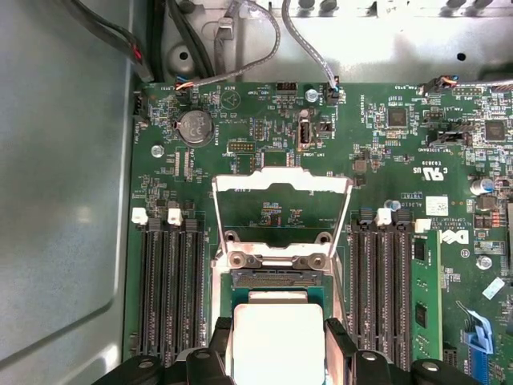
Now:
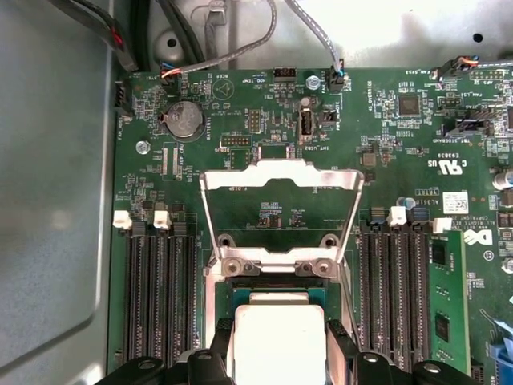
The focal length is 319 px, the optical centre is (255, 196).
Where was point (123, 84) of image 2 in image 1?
[140, 94]
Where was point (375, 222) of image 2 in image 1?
[364, 222]
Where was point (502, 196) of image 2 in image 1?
[479, 200]
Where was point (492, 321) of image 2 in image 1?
[466, 311]
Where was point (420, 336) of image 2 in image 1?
[402, 324]
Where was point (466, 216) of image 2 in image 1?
[446, 217]
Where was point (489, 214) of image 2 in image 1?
[466, 216]
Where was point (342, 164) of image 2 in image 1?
[336, 169]
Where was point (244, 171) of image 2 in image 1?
[250, 176]
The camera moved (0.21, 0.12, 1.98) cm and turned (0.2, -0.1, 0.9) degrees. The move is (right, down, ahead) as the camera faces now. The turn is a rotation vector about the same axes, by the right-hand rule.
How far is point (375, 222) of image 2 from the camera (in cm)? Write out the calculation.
Same point in image 1: (364, 222)
Lens distortion: small
Corrected for the turn = (364, 222) rotated by (-0.2, 0.1, -0.9) degrees = (365, 221)
Disparity in x = 365 - 375 = -10 px
Pixels from centre = 365 - 255 = 110 px
Depth = (focal length * move right - pixels from centre * move ahead) / disparity = (319 * 0.21 - 110 * 1.98) / (-10) = (66.99 - 217.8) / (-10) = -150.81 / (-10) = 15.1 cm
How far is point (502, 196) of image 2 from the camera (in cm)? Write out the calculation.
Same point in image 1: (479, 200)
Lens distortion: small
Corrected for the turn = (479, 200) rotated by (-0.2, 0.1, -0.9) degrees = (480, 198)
Disparity in x = 480 - 502 = -22 px
Pixels from centre = 480 - 255 = 225 px
Depth = (focal length * move right - pixels from centre * move ahead) / disparity = (319 * 0.21 - 225 * 1.98) / (-22) = (66.99 - 445.5) / (-22) = -378.51 / (-22) = 17.2 cm
